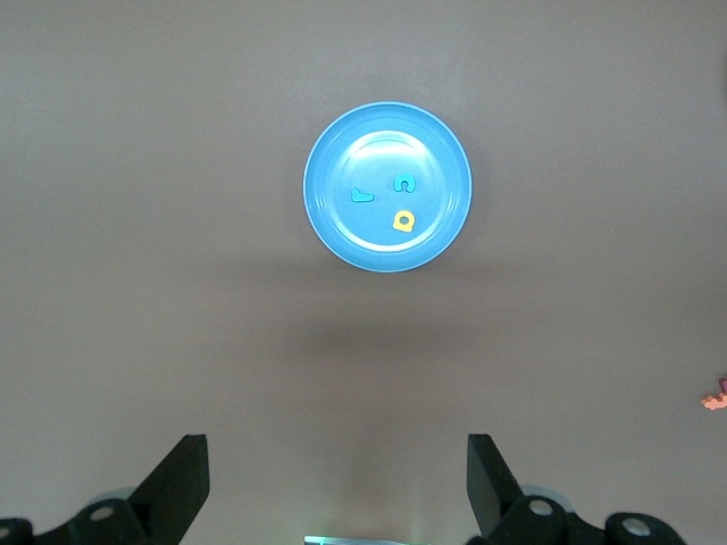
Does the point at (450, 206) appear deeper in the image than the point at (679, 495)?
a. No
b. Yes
a.
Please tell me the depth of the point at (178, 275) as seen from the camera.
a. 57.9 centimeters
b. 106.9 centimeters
a.
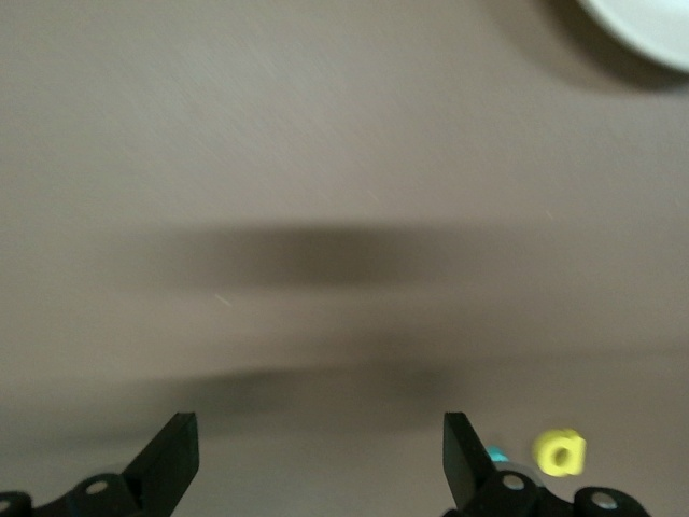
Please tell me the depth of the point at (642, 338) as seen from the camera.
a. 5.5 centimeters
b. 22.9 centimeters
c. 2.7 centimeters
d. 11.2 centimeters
b.
